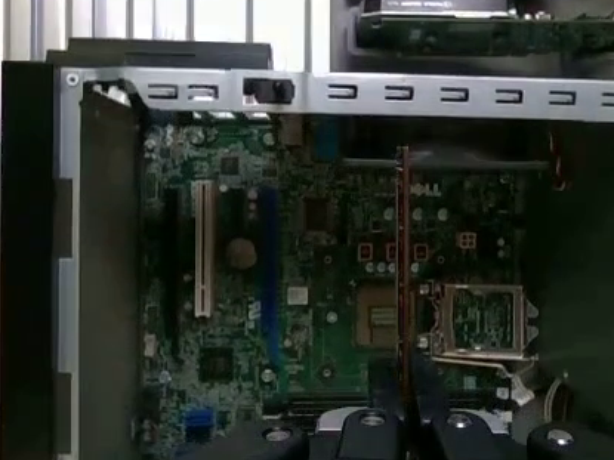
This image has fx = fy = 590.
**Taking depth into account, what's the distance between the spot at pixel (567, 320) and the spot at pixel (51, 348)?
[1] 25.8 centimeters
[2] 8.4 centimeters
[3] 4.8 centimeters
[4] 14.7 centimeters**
[1] 25.8 centimeters

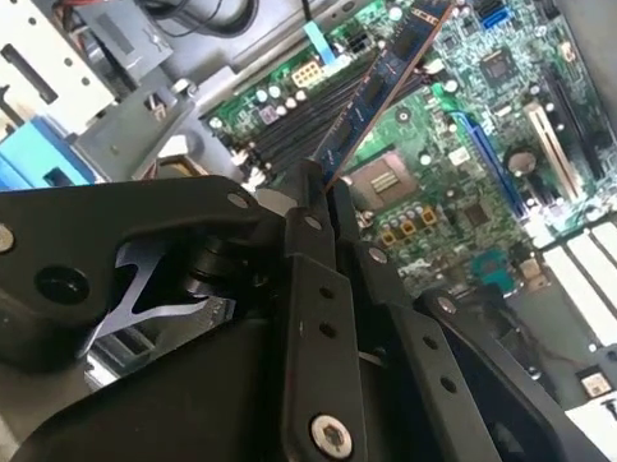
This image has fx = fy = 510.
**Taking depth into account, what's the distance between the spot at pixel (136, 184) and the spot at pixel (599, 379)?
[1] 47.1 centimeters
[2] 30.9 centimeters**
[2] 30.9 centimeters

